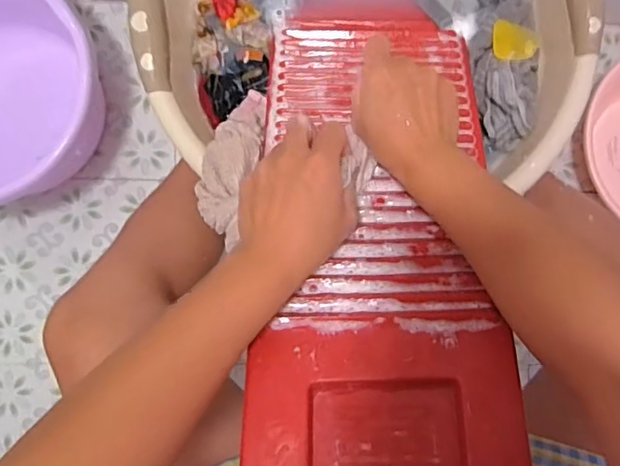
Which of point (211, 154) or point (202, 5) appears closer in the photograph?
point (211, 154)

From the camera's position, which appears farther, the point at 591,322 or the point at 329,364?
the point at 329,364

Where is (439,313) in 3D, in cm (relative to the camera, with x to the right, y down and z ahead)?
(9.8, 6.0, 38.6)

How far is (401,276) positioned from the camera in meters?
0.403

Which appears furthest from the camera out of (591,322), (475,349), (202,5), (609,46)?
(609,46)

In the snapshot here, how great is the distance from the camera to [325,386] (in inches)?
15.00

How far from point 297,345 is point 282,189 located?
0.369 feet

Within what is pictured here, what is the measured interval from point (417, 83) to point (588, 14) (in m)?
0.202

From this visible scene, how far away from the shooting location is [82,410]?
0.322 meters

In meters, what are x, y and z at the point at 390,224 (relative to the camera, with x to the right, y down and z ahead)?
(0.067, -0.006, 0.432)

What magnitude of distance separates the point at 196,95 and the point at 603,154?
714 mm

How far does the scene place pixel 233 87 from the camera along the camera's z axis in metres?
0.553

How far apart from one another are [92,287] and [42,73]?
0.579m

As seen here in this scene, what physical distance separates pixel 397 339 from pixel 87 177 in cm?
72.1

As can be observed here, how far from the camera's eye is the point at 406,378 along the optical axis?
373 millimetres

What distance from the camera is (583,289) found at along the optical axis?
0.292m

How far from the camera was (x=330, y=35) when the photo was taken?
0.557 m

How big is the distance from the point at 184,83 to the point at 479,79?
0.289 metres

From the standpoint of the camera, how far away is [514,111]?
19.66 inches

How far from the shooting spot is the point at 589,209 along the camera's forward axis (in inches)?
25.51

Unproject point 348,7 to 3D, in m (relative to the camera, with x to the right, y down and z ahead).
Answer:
(0.043, -0.233, 0.570)

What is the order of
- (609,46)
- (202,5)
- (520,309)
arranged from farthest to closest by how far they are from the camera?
(609,46) → (202,5) → (520,309)

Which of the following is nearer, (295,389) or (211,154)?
(295,389)
